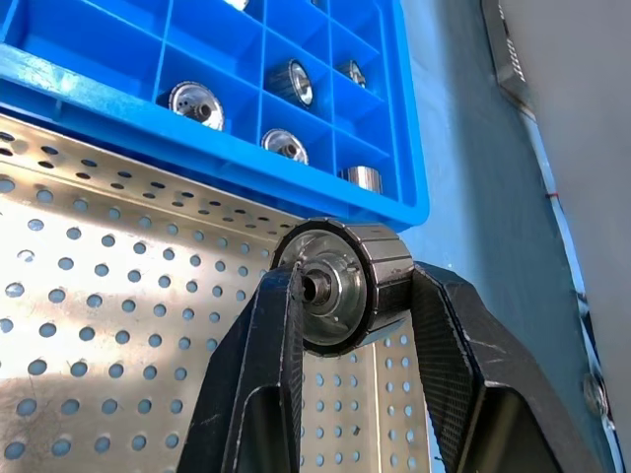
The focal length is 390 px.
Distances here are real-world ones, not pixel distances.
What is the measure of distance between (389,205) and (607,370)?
451 millimetres

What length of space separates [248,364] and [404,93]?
281mm

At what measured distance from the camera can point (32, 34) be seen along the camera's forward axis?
0.18 meters

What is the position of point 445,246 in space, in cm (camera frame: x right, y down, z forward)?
(12.7, 0.7, 37.1)

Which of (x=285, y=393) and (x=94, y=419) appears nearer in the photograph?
(x=285, y=393)

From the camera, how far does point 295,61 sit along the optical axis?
258 millimetres

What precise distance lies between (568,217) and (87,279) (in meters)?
0.62

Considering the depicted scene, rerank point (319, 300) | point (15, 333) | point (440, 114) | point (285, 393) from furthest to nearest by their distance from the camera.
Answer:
point (440, 114), point (15, 333), point (319, 300), point (285, 393)

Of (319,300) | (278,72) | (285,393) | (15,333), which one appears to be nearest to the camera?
(285,393)

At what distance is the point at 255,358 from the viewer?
0.212ft

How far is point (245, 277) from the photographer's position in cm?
21.9

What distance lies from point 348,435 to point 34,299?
18.8 centimetres

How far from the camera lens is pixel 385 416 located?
258 mm

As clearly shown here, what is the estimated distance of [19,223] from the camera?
0.16 metres

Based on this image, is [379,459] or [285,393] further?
[379,459]

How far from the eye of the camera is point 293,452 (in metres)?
0.07

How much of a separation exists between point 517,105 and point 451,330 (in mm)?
687

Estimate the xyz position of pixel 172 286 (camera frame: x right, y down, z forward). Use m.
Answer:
(-0.070, 0.023, 0.195)

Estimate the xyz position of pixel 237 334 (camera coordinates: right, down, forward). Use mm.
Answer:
(-13, 17, 70)

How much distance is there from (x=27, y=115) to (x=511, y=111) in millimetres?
654

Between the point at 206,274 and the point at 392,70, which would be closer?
the point at 206,274

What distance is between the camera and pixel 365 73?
1.067 ft

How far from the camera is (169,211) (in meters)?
0.20
